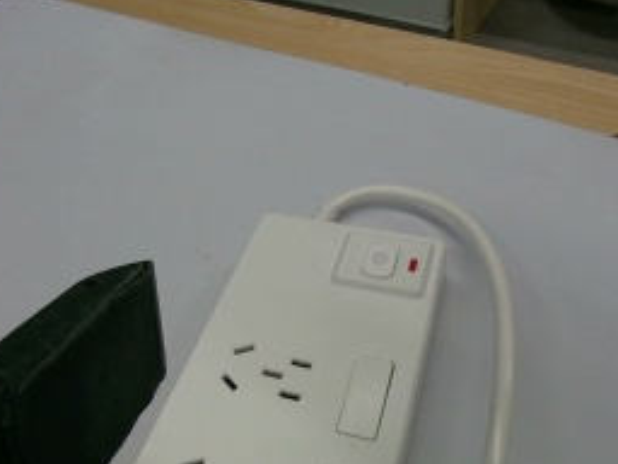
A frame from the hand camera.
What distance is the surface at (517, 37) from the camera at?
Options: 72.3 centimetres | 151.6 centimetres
151.6 centimetres
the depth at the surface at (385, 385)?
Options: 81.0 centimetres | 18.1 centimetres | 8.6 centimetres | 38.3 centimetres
18.1 centimetres
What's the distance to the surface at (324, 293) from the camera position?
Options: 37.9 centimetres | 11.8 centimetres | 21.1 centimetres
21.1 centimetres
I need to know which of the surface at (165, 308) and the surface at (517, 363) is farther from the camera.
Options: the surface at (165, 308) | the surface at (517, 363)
the surface at (165, 308)
